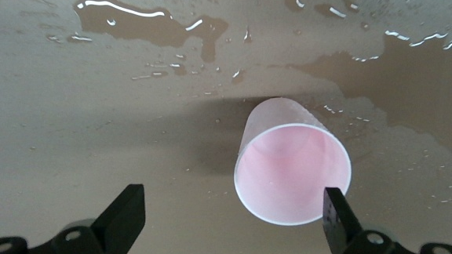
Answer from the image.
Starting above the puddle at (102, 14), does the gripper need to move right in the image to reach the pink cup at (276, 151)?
yes

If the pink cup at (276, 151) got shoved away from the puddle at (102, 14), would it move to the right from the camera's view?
yes

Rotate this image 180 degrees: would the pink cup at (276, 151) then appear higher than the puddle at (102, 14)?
yes

